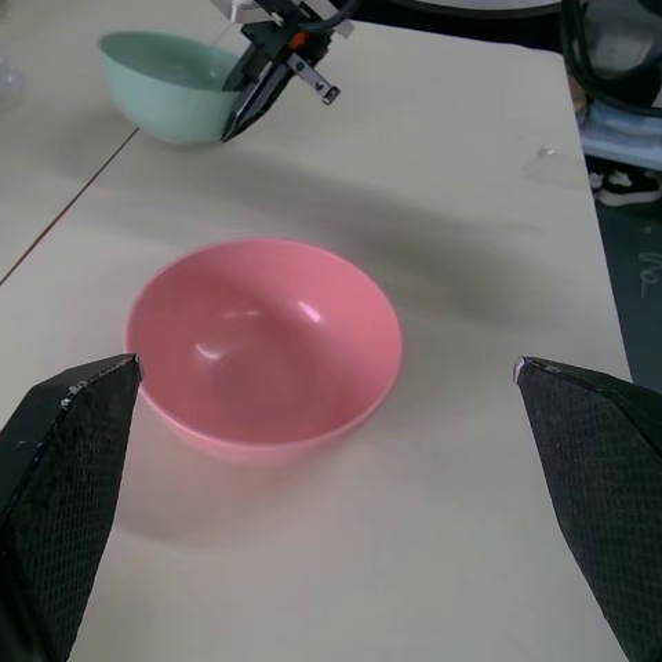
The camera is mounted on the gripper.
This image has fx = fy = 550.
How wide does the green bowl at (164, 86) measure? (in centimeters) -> Best guess: 9 centimeters.
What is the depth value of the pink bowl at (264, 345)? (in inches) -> Estimated at 12 inches.
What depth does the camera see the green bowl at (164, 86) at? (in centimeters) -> Roughly 36 centimeters.
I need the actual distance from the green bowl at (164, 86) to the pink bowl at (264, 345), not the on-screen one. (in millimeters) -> Somewhere around 196 millimeters.
